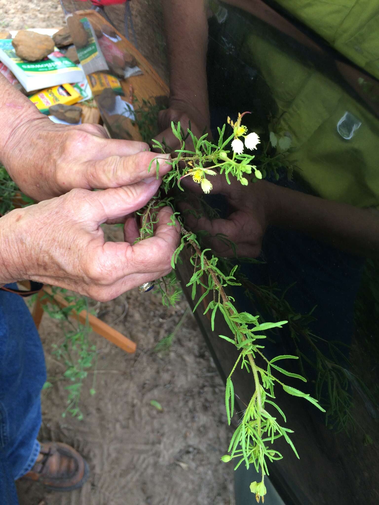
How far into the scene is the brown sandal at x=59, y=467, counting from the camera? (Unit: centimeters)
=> About 103 cm.
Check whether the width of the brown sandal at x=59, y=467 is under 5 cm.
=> No.
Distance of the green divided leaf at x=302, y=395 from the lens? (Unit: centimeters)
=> About 41 cm.
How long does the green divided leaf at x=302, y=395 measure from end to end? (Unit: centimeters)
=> About 4 cm.
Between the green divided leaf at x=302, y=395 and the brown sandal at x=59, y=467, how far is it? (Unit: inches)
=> About 31 in.
